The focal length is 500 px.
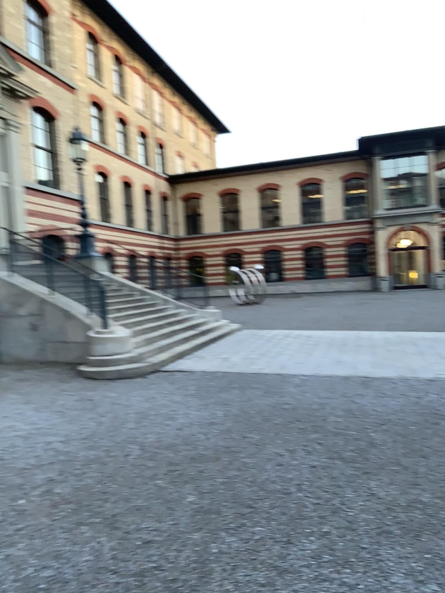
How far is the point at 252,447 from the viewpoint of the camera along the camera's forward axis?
455 centimetres

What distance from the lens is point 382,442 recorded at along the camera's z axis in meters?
4.54

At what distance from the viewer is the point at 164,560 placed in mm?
2785

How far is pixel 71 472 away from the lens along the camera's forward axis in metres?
4.07

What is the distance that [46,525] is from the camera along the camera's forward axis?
3.18 m

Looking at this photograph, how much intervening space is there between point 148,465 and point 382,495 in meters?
1.88

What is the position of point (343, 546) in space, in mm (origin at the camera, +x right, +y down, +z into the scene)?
(696, 1471, 2834)

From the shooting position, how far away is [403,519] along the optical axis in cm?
315

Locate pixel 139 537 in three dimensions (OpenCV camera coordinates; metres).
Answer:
(-0.50, 1.51, 3.03)

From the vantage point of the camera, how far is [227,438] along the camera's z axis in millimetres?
4816

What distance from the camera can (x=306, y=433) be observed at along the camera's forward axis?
16.0ft

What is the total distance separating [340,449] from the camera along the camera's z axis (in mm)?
4410

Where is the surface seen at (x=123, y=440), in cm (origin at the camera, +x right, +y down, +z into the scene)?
(-96, 147, 483)

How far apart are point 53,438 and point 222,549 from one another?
2.66 m
